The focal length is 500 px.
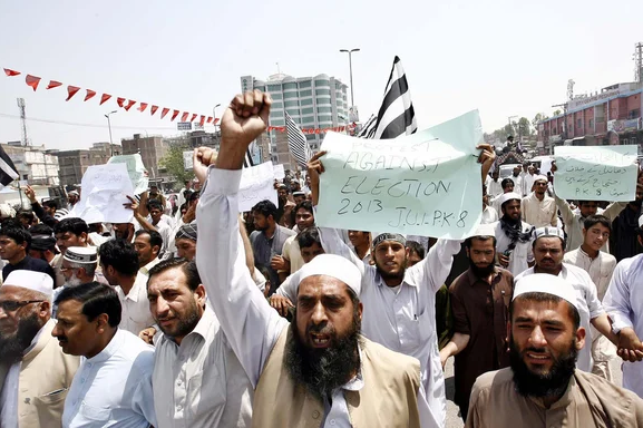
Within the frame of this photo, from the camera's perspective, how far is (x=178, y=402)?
2109 mm

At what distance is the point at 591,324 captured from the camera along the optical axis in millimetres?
3659

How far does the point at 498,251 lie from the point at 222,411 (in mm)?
4376

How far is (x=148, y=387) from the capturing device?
2.44 metres

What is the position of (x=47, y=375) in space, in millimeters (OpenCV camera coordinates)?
(-1470, 863, 2680)

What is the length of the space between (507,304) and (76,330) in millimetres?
2791

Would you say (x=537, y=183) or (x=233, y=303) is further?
(x=537, y=183)

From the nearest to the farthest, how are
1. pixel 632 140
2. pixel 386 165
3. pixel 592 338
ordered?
pixel 386 165
pixel 592 338
pixel 632 140

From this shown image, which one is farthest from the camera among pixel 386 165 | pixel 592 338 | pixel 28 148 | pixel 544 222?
pixel 28 148

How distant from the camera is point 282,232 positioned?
5.81m

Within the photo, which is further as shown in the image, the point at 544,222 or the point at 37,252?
the point at 544,222

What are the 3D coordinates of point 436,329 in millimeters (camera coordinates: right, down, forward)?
(836, 840, 3639)

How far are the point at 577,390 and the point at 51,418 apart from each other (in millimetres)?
2523

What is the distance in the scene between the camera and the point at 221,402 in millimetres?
2105

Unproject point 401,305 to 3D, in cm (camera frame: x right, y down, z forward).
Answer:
(52, 60, 324)

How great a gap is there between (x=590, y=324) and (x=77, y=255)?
3.96 m

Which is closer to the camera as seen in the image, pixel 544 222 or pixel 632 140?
pixel 544 222

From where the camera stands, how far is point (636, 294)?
3248mm

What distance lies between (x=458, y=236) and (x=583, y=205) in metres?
4.49

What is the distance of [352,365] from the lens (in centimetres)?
195

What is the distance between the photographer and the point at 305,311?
6.55ft

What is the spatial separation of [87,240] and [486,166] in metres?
4.66

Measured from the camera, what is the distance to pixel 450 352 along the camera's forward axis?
11.1 ft
